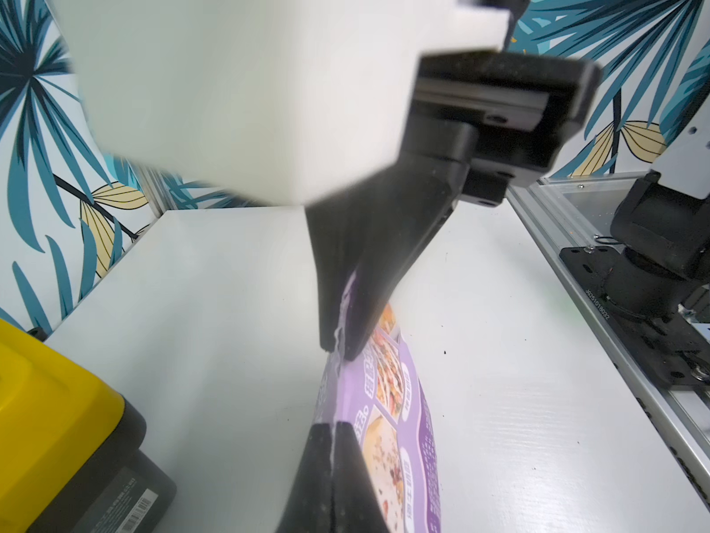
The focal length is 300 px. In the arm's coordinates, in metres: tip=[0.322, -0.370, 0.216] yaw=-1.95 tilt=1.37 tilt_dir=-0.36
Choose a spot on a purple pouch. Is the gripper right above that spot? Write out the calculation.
Purple pouch: pixel (367, 485)
Going straight down, the gripper lands at: (330, 434)
Gap right in the image ~ 0.011 m
Gap up in the image ~ -0.019 m
Image right, in the arm's axes = (cos(yaw), sin(yaw)) = (cos(-1.95), sin(-1.95)) = (-0.370, -0.929)
Image up, in the arm's axes = (-sin(yaw), cos(yaw)) = (0.929, -0.370)
Move = gap right * image right + gap up * image up = 0.011 * (-0.370, -0.929) + (-0.019) * (0.929, -0.370) = (-0.022, -0.003) m
Target = tip + move = (0.322, -0.370) + (-0.022, -0.003) = (0.300, -0.373) m
Distance to move = sqrt((-0.022)**2 + (-0.003)**2) = 0.022 m
Lined up (within 0.02 m)? 0.022 >= 0.02, so no
